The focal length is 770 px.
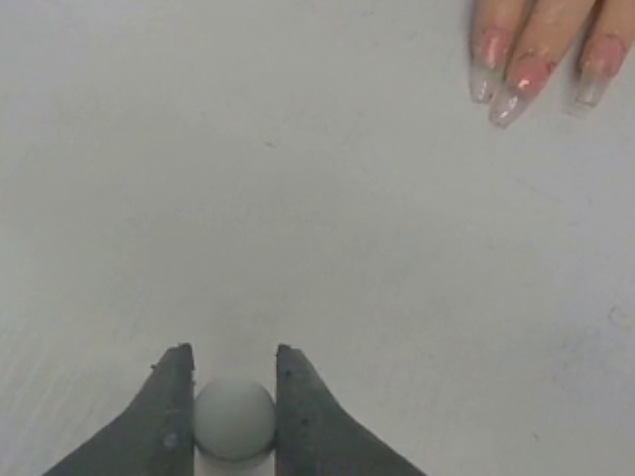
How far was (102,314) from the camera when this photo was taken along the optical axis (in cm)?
20.7

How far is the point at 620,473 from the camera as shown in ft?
0.661

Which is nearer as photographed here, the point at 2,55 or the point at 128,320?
the point at 128,320

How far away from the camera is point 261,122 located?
0.235m

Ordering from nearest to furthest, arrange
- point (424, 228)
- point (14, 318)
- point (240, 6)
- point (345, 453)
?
point (345, 453) → point (14, 318) → point (424, 228) → point (240, 6)

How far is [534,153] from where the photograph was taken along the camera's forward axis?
0.783 feet

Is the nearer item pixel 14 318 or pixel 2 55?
pixel 14 318

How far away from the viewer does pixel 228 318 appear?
0.687 ft

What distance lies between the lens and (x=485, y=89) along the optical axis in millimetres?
245

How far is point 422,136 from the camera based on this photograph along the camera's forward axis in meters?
0.238

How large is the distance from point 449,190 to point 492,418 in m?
0.067

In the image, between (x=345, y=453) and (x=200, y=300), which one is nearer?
(x=345, y=453)

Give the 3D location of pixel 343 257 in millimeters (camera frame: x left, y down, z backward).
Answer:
(-7, 6, -220)

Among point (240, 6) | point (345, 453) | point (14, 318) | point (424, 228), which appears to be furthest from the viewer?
point (240, 6)

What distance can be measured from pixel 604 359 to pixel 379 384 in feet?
0.204

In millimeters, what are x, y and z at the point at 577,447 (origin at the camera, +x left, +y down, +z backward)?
(-67, 55, -203)

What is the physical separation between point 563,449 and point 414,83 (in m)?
0.117

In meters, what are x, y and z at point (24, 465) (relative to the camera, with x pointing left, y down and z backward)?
(0.076, 0.059, -0.188)

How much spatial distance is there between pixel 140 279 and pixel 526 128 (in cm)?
12.5

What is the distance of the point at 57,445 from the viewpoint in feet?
0.628

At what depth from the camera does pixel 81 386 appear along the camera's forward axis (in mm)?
198

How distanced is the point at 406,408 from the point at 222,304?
0.187ft

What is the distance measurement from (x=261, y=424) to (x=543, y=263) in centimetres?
12.5
